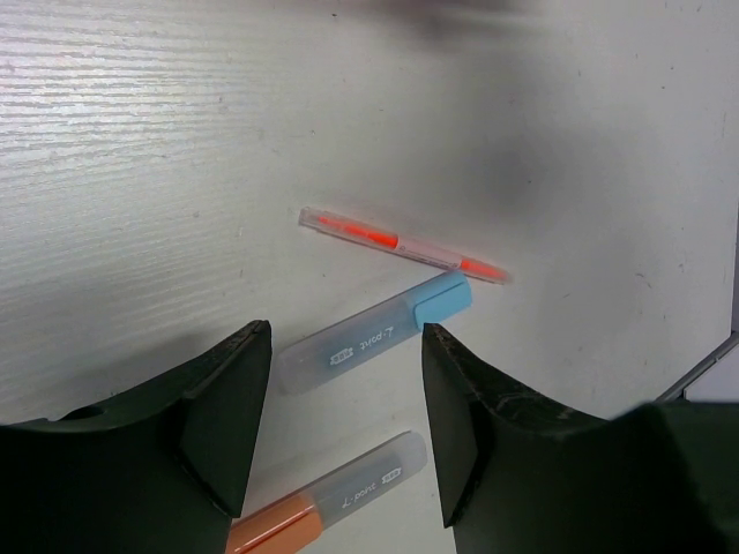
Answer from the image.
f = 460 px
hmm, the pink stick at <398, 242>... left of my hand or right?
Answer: right
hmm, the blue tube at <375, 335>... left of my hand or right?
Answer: right
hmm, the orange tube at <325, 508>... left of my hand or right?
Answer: left
